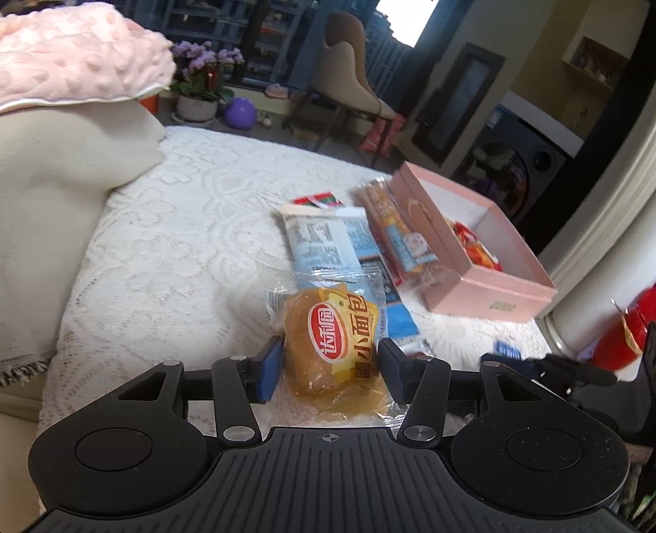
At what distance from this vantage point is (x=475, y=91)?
171.4 cm

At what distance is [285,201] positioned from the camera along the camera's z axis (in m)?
0.32

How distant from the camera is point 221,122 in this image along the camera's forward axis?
1.62 metres

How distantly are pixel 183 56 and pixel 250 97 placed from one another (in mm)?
584

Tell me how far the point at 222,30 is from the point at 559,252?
93.04 inches

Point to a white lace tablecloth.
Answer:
(171,246)

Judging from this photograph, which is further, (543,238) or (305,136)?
(305,136)

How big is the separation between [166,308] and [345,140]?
2.22m

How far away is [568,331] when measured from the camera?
1.41 meters

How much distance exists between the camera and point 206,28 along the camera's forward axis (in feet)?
5.01

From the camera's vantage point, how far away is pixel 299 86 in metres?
1.95

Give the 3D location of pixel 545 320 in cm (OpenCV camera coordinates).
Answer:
(132.4, 30.4, 154.0)

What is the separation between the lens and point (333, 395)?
0.405 ft

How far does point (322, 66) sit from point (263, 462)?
182.5 cm

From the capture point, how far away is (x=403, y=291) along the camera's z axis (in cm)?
29.5

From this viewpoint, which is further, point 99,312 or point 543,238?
point 543,238

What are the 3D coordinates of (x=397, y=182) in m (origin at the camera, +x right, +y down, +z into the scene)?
(0.089, -0.117, 0.387)

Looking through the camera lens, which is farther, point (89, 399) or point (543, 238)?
point (543, 238)
